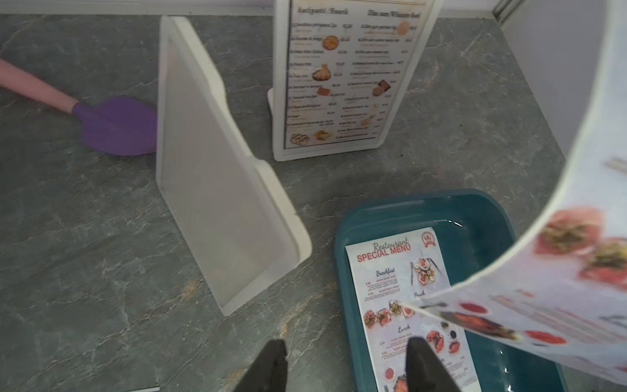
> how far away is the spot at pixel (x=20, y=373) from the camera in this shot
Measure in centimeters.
roughly 28.8 centimeters
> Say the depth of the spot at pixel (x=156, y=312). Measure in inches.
roughly 12.7 inches
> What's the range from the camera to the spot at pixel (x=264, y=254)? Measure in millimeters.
roughly 186 millimeters
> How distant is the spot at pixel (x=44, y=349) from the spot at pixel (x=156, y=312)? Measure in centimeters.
roughly 9.3 centimeters
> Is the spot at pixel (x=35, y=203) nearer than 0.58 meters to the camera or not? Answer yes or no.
yes
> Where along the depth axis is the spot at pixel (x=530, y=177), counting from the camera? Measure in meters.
roughly 0.497 meters
